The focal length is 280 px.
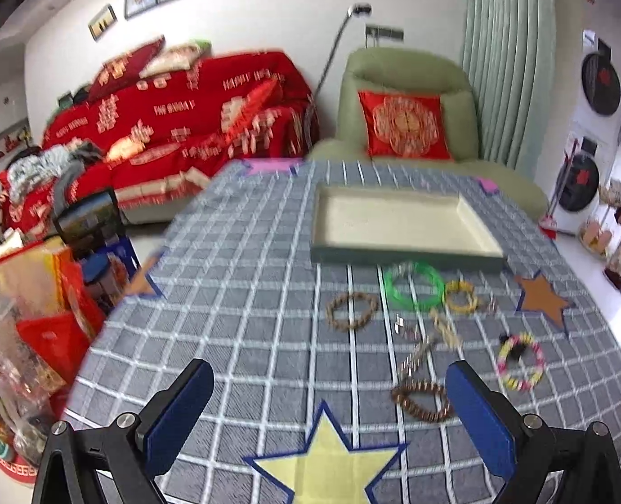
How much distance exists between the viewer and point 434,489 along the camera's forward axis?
0.15 meters

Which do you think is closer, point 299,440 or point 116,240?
point 299,440

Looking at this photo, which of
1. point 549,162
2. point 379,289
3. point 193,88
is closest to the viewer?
point 379,289

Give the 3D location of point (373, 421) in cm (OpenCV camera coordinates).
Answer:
(5.6, 15.3, 21.4)

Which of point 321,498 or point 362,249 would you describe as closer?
point 321,498

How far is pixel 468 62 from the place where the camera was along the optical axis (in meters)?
1.29

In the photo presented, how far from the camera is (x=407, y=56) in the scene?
3.893 ft

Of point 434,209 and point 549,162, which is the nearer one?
point 434,209

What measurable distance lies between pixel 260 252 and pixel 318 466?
30.7 centimetres

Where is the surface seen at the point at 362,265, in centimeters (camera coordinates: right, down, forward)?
(7.3, 1.9, 39.0)

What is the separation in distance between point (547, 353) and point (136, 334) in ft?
1.77

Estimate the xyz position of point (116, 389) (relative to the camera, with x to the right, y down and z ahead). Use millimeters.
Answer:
(-215, 140, 219)

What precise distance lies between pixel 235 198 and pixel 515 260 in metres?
0.58

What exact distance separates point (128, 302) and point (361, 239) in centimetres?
36.9

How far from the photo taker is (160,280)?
0.36 meters

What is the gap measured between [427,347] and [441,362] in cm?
2.4

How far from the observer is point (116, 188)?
3.870 ft

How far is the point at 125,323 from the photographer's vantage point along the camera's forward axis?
0.954 ft

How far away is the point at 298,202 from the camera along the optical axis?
21.85 inches

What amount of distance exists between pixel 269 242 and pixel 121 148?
5.409 ft

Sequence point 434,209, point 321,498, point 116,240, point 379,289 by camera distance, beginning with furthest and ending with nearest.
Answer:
point 116,240
point 434,209
point 379,289
point 321,498

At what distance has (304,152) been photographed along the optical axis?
1109 mm

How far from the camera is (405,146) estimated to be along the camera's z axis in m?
1.13
